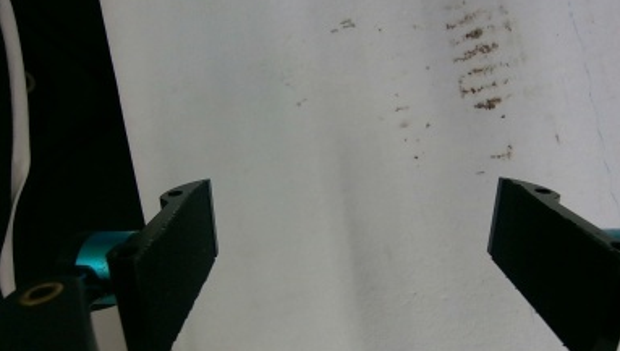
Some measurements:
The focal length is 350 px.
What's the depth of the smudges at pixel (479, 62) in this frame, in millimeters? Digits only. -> 220
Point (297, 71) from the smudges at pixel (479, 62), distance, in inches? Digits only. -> 4.6
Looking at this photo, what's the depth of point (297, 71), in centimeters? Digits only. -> 23.2
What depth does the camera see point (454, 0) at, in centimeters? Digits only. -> 22.2
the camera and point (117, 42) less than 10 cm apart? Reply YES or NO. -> NO
